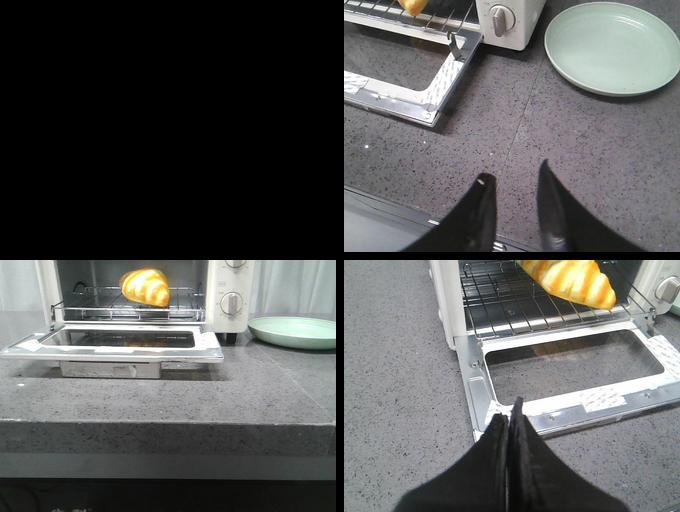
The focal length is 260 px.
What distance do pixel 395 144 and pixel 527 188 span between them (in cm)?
17.8

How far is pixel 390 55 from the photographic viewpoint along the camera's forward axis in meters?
0.421

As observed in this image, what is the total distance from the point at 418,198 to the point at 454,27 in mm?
247

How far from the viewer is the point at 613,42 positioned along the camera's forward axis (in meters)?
0.415

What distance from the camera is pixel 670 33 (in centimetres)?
39.0

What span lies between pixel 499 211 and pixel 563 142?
116mm

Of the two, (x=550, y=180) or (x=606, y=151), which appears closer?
(x=550, y=180)

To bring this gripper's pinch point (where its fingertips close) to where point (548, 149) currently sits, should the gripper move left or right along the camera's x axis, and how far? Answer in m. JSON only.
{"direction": "right", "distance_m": 0.044}

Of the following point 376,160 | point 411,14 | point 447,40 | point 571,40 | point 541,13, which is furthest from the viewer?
point 541,13

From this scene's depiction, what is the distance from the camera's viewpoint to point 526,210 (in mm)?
285

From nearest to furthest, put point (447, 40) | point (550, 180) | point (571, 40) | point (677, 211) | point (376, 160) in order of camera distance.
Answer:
point (550, 180)
point (677, 211)
point (376, 160)
point (447, 40)
point (571, 40)

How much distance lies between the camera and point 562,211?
0.090 metres

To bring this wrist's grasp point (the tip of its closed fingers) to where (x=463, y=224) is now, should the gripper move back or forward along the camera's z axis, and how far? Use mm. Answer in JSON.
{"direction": "back", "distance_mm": 35}

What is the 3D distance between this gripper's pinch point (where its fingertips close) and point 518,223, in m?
0.180

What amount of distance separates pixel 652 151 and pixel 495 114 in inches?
7.98

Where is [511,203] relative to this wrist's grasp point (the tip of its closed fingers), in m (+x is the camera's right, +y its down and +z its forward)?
(-0.001, 0.062, 0.172)

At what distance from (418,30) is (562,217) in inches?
15.07

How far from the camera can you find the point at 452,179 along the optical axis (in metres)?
0.306

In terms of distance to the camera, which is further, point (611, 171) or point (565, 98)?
point (565, 98)

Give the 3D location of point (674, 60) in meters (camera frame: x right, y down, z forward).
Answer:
(0.230, -0.084, 0.366)

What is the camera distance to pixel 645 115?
346mm

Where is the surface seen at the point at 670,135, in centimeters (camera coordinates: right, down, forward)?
(20.3, 1.9, 32.9)

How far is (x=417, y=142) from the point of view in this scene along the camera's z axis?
0.334 m

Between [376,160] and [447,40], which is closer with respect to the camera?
[376,160]

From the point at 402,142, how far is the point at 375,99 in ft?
0.210

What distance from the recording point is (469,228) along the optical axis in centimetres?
8.3

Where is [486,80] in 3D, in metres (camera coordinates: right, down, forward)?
(-0.036, -0.059, 0.388)
